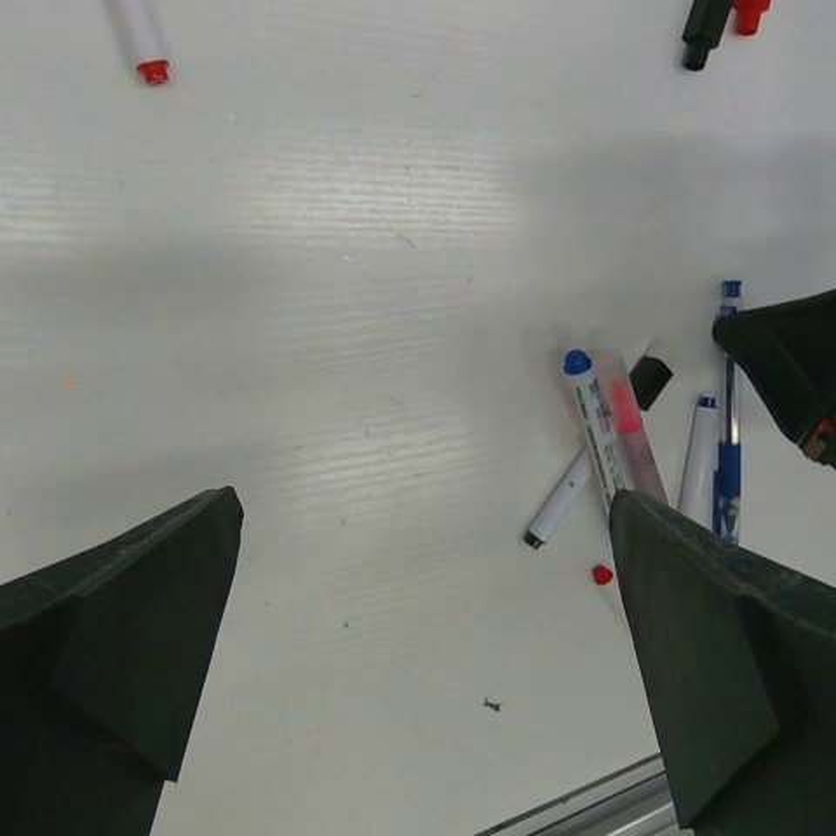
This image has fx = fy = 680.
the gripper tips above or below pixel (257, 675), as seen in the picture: above
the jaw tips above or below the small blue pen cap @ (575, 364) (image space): below
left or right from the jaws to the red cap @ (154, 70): left
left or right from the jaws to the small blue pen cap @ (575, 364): right
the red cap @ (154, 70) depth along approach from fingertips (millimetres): 133
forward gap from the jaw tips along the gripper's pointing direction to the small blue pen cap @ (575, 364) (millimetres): 111
